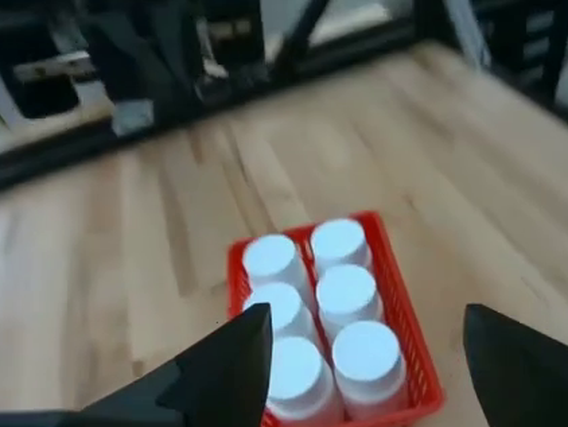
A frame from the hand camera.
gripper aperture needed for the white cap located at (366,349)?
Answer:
34 millimeters
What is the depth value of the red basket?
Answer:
238 millimeters
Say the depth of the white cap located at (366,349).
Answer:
229 millimeters
